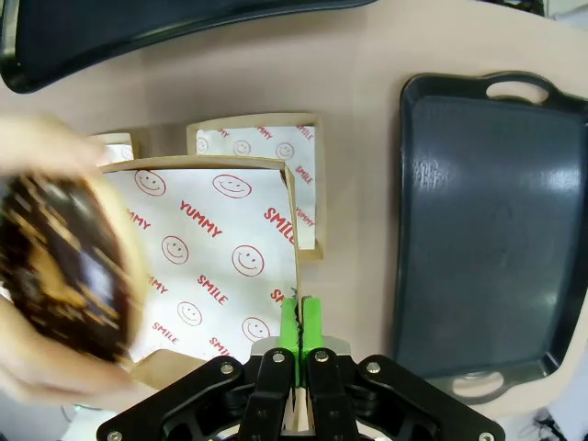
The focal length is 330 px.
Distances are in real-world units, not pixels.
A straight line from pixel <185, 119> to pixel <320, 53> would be 0.157 m long.
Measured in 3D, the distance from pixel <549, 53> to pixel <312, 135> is 0.313 m.
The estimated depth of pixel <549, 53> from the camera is 0.272 m.
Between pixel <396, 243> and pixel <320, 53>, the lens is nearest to pixel <320, 53>.
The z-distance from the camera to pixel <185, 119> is 0.331 m.
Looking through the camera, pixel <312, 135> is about 0.324 m away.
